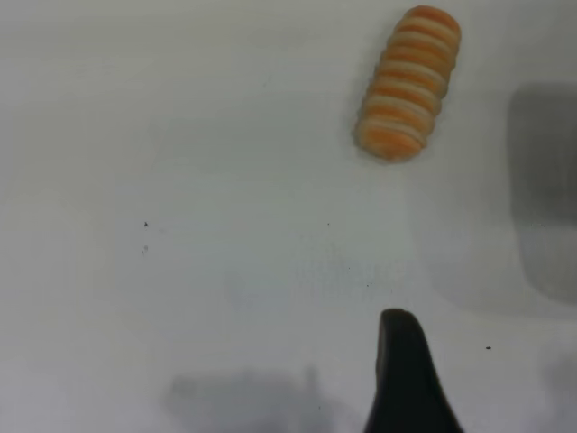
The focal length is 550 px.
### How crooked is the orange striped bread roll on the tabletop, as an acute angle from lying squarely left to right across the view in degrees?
68

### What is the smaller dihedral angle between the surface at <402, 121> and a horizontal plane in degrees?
5

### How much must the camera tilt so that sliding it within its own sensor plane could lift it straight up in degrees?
74

